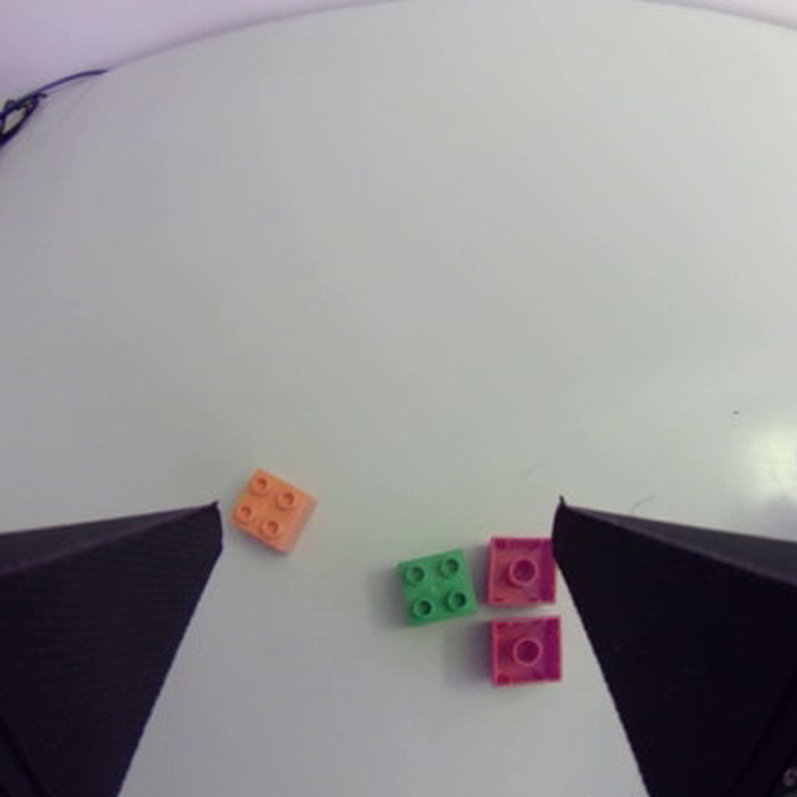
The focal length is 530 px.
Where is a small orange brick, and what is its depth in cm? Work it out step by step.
Pixel: (274, 506)
Edge pixels: (241, 493), (302, 527)
Size in the image = √((302 - 241)² + (527 - 493)²) = 70 px
Physical size ≈ 3.5 cm
Distance = focal length · physical size / size in the image = 530 · 3.5 / 70 = 26.5 cm
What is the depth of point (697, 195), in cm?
33.0
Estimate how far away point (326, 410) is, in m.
0.29
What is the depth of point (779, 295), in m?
0.29
